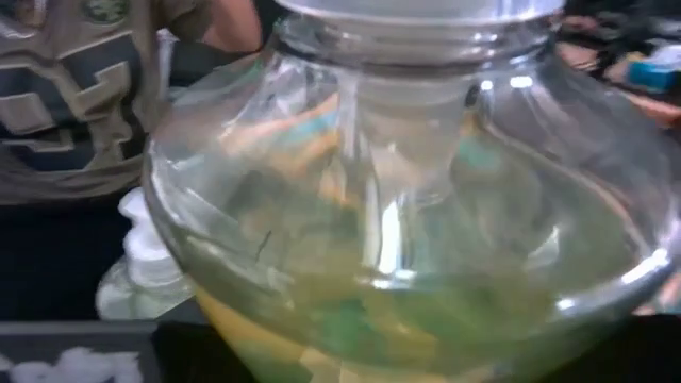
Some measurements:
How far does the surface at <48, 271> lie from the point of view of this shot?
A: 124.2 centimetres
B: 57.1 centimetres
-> B: 57.1 centimetres
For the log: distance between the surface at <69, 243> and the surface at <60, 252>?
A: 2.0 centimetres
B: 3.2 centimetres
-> A: 2.0 centimetres
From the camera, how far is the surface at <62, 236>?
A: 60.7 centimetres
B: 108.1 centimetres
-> A: 60.7 centimetres
